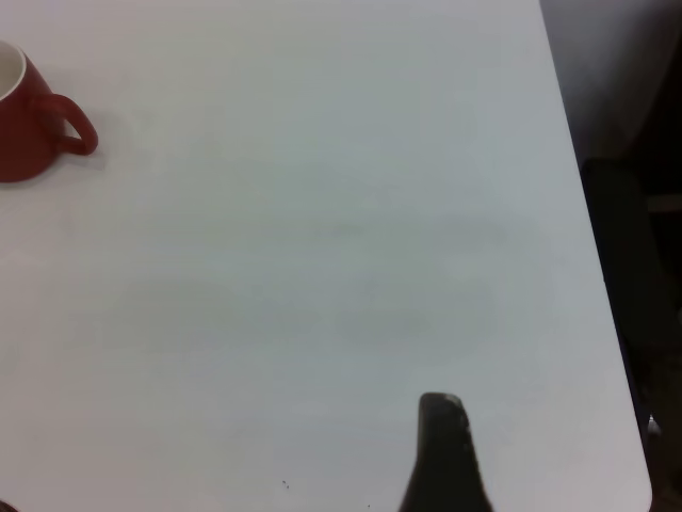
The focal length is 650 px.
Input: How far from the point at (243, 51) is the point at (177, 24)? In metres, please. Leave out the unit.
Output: 0.075
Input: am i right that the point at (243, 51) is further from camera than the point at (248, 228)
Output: Yes.
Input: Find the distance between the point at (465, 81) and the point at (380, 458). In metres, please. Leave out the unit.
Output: 0.359
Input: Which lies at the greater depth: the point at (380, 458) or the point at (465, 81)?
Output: point at (465, 81)
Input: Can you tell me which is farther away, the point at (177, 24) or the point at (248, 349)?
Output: point at (177, 24)
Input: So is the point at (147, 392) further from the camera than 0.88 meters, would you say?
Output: No.
